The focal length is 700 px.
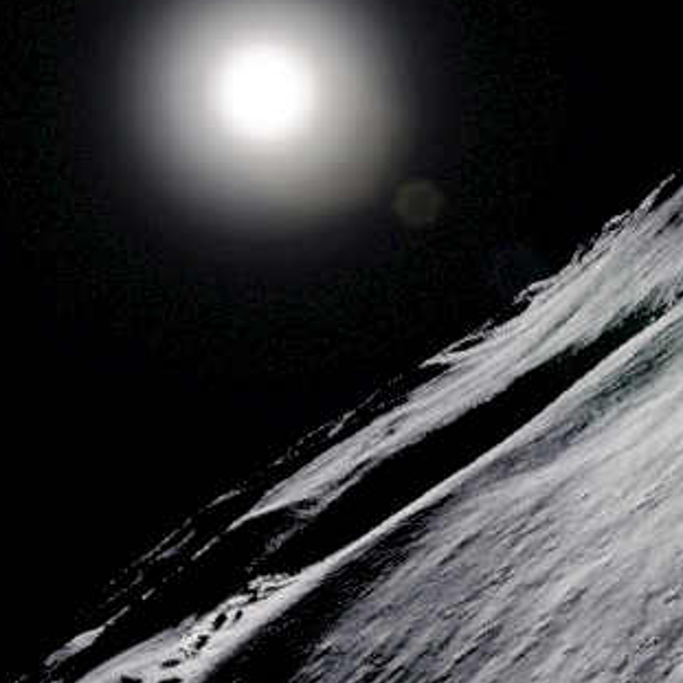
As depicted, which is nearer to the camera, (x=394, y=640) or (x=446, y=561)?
(x=394, y=640)

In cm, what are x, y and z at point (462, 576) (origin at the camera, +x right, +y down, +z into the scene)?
(782, 1401, 4484)

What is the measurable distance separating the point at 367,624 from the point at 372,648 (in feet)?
14.9

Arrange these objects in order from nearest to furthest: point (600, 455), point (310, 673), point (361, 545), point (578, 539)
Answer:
point (578, 539), point (600, 455), point (310, 673), point (361, 545)

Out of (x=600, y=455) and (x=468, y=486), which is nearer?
(x=600, y=455)

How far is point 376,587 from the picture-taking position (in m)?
56.5

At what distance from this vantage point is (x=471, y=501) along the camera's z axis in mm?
61764

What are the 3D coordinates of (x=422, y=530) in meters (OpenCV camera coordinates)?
(7.56, 15.68, 62.70)

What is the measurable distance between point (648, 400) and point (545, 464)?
9.92 metres

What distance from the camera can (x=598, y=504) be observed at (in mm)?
37341

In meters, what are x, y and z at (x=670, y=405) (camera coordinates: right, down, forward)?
(23.39, 4.51, 47.53)

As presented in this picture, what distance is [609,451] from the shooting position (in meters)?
47.1

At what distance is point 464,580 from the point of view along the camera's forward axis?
144ft

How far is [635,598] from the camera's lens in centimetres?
2500

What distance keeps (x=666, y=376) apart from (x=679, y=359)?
291 centimetres

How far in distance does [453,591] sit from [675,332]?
127ft

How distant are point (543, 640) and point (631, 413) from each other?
30.2 m

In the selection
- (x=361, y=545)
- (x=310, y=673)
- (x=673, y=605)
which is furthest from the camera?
(x=361, y=545)

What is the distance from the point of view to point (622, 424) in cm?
5297

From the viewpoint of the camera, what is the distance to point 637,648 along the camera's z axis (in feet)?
73.2

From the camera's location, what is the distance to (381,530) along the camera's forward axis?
71.2m

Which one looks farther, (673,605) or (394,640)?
(394,640)

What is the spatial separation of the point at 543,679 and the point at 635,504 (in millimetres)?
9835
